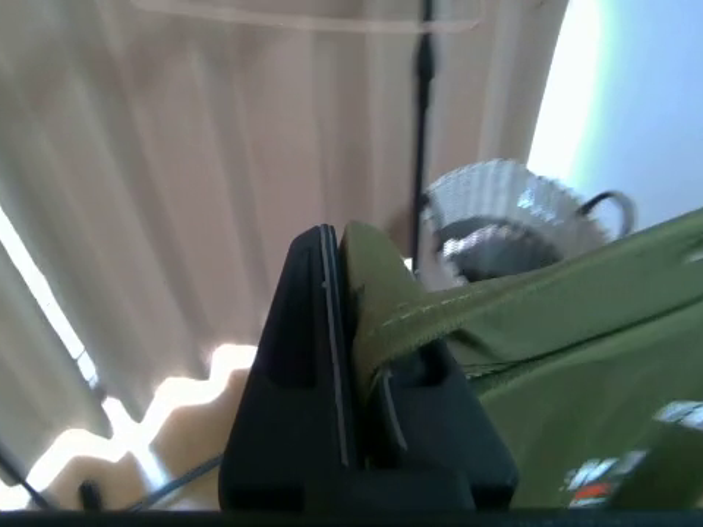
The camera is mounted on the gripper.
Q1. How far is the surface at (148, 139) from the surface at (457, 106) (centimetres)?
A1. I get 75.3cm.

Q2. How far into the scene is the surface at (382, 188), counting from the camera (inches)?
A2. Roughly 46.8in.

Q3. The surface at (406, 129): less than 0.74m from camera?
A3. nope

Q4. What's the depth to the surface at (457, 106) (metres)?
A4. The surface at (457, 106) sits about 1.198m away.

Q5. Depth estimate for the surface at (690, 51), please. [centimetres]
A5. I'd say 113.6cm.

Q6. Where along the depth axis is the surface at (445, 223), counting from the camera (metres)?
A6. Maybe 1.149m.

